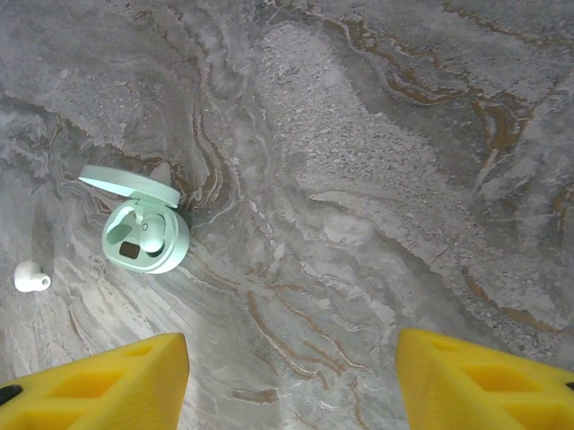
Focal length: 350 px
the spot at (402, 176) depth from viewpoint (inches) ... 6.8
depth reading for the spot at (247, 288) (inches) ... 7.4
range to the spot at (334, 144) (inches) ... 7.5
